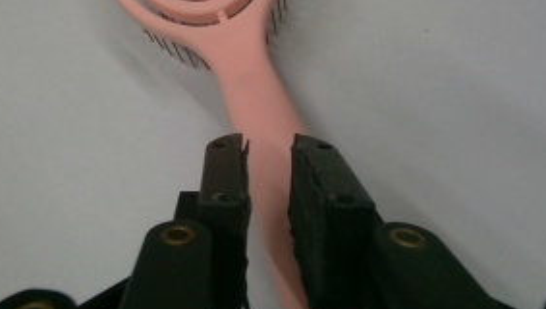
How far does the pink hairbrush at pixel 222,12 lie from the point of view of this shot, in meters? approx. 0.152 m
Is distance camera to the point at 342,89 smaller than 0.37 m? yes
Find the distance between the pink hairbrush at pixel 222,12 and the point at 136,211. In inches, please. approx. 3.2 in
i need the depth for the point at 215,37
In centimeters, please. approx. 15.0 cm
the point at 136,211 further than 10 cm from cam yes
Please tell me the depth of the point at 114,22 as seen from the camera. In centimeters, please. approx. 18.2 cm
